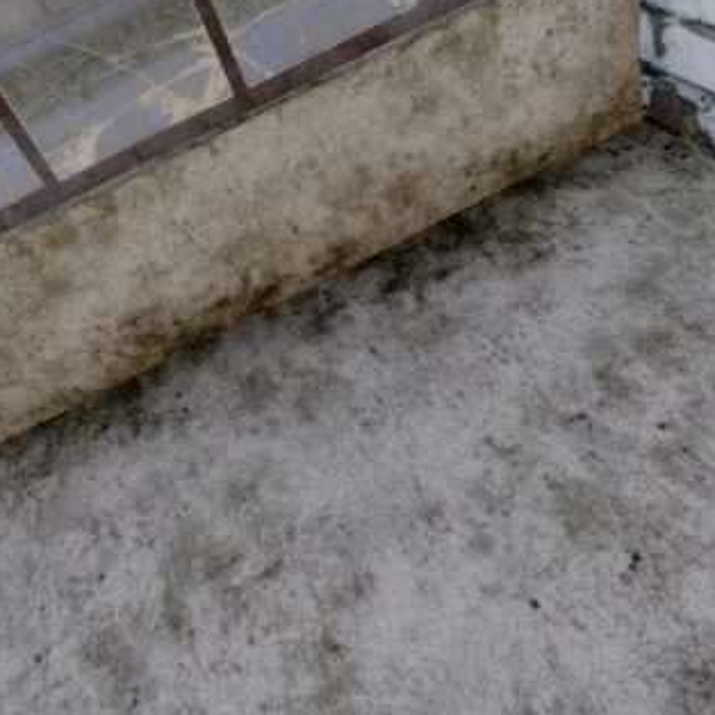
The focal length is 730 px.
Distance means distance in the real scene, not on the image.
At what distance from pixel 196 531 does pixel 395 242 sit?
140 cm

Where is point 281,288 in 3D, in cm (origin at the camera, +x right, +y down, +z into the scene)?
(-32, -30, 295)

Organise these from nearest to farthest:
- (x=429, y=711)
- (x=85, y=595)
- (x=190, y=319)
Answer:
(x=429, y=711)
(x=85, y=595)
(x=190, y=319)

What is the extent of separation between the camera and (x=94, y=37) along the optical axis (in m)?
17.2

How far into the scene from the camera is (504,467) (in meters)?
2.26

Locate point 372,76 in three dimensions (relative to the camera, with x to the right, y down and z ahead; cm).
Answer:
(4, -100, 250)

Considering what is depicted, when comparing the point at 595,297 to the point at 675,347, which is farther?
the point at 595,297

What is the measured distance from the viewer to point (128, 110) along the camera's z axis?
1568 cm

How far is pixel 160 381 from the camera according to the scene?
9.45 ft

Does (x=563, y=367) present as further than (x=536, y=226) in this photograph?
No

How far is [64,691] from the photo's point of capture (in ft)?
7.09

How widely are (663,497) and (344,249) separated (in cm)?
146

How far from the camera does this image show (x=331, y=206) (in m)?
2.79

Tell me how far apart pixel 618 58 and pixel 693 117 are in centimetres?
36

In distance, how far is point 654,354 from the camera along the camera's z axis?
7.81ft

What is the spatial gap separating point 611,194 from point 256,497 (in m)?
1.76

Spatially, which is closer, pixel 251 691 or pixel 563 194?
pixel 251 691

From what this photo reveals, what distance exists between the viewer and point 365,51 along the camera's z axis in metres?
2.46

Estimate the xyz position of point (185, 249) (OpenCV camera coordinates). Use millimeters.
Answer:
(-654, -417, 2652)

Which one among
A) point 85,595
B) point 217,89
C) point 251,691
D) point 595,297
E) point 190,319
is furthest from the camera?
point 217,89

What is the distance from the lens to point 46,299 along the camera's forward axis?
256 centimetres

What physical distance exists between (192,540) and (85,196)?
1.21m

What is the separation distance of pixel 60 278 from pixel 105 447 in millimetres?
664
